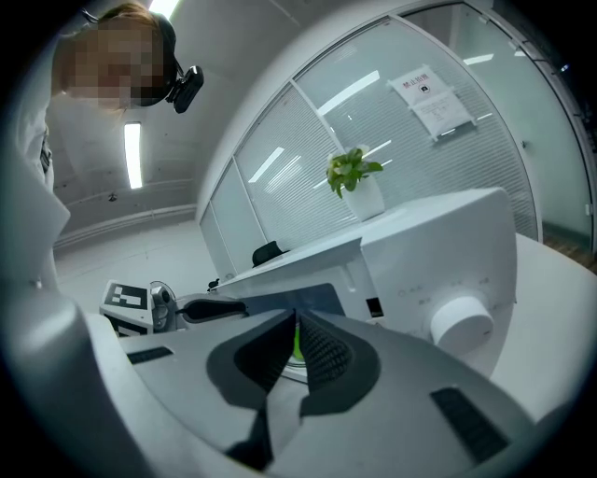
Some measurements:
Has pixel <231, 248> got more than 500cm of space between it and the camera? no
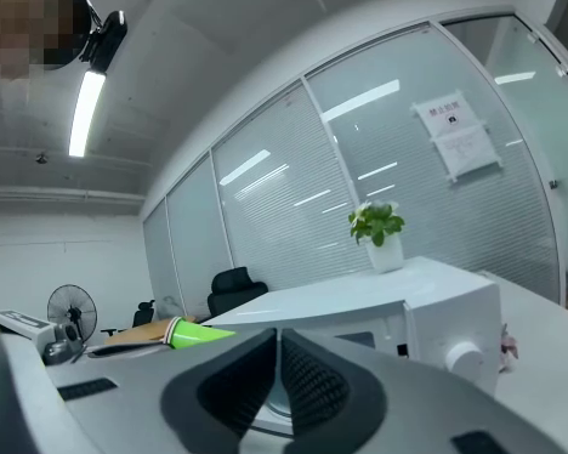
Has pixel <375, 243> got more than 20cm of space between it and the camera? yes
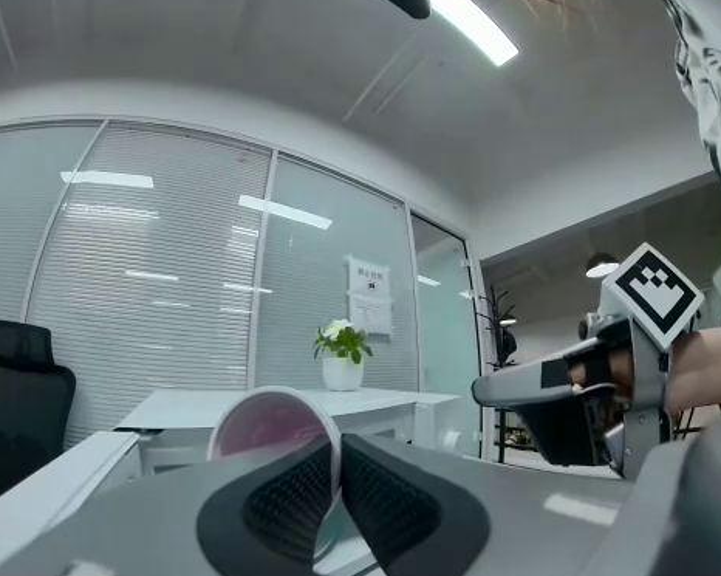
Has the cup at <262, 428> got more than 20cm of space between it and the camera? no
